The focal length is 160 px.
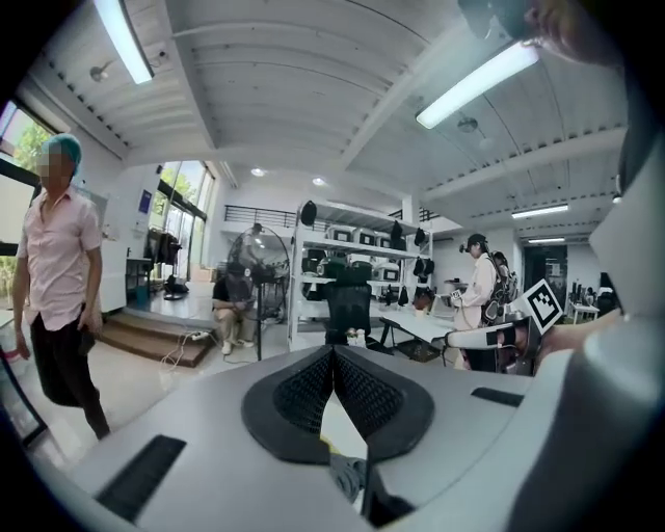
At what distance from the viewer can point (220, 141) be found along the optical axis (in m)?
1.729

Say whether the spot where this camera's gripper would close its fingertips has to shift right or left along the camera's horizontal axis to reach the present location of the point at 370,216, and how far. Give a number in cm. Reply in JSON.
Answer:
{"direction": "right", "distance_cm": 50.9}

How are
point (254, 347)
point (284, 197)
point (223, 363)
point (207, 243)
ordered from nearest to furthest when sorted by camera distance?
point (223, 363), point (254, 347), point (207, 243), point (284, 197)

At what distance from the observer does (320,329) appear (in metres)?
2.355

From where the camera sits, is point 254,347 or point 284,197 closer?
point 254,347

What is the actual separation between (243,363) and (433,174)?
4.018 meters

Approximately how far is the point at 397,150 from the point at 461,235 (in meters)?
4.334

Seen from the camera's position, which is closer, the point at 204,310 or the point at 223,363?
the point at 223,363

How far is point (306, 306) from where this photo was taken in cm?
198.6

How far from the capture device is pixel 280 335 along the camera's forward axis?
7.055 feet

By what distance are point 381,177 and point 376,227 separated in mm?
1025

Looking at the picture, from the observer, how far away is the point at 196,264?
5433 mm

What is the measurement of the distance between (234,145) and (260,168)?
548.3 cm

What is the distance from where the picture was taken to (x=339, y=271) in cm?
164.8

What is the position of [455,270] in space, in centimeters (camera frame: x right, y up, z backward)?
(436.7, -13.6, -464.5)

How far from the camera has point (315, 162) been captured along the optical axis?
223.3 cm

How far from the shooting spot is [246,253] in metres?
1.287

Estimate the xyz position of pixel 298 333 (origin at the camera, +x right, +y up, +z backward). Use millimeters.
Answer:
(-466, -994, -2239)

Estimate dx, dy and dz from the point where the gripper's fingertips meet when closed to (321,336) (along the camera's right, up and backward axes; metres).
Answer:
(-0.130, -0.963, -2.086)

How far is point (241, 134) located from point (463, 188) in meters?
3.656

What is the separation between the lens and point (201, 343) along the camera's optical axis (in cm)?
152.5

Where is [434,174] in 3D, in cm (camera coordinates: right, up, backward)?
(183.7, 162.8, -223.3)

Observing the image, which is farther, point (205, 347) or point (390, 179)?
point (390, 179)

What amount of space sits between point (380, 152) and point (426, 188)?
1.409m

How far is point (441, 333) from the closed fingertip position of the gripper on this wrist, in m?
1.566

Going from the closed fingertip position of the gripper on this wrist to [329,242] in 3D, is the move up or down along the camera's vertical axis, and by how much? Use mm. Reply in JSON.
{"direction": "up", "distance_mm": 319}

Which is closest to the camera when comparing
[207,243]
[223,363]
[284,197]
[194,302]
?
[223,363]
